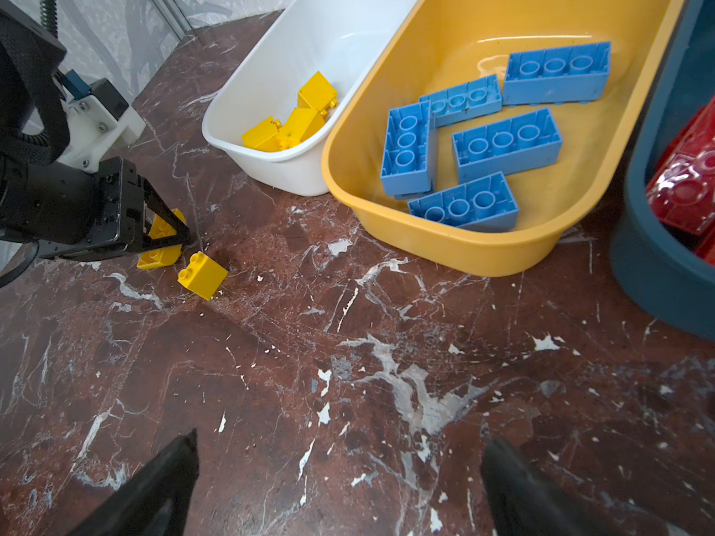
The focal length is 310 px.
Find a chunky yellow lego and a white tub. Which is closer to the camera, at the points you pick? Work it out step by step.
Chunky yellow lego: at (202, 276), depth: about 27.6 cm
White tub: at (330, 37), depth: about 38.0 cm
Depths: 27.6 < 38.0
Closer: chunky yellow lego
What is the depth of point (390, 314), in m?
0.220
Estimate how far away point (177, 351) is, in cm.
28.0
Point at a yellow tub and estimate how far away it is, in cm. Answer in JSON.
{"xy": [454, 40], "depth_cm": 28.8}
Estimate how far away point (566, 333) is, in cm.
17.7
